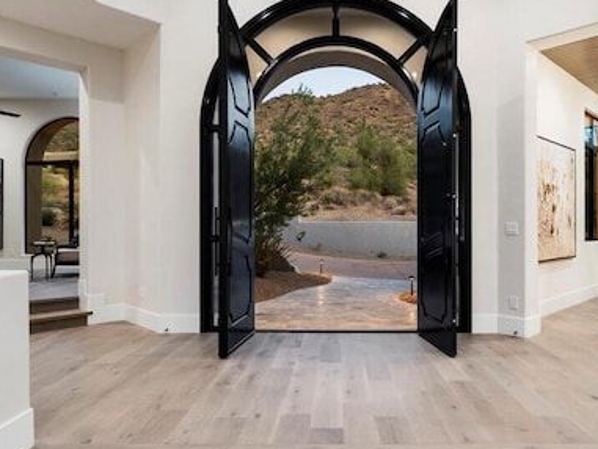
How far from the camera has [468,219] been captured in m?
4.11

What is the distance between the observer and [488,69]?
161 inches

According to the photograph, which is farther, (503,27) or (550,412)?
(503,27)

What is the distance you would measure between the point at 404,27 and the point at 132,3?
2533 mm

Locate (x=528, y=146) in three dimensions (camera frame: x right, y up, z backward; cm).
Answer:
(216, 73, -393)

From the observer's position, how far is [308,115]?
9.85m

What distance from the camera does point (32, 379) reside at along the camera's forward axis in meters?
3.17

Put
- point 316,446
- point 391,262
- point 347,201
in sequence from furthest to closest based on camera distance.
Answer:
point 347,201, point 391,262, point 316,446

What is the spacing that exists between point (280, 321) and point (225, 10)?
11.2 feet

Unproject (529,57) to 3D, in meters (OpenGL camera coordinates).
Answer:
(2.19, 1.58, -3.95)

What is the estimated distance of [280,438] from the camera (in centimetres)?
224

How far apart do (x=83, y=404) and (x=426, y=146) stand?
3309 millimetres

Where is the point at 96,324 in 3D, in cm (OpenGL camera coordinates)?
(-204, -101, -478)

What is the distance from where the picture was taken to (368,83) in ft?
64.4

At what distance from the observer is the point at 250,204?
4173mm

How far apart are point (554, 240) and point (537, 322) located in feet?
5.09

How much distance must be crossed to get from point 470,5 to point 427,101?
3.61 ft

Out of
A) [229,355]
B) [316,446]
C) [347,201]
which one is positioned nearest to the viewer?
[316,446]

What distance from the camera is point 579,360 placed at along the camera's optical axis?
10.7 ft

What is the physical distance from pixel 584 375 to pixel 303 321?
3.11 m

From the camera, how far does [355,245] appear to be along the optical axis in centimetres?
1350

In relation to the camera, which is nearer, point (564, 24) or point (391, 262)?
point (564, 24)

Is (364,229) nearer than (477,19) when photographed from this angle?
No
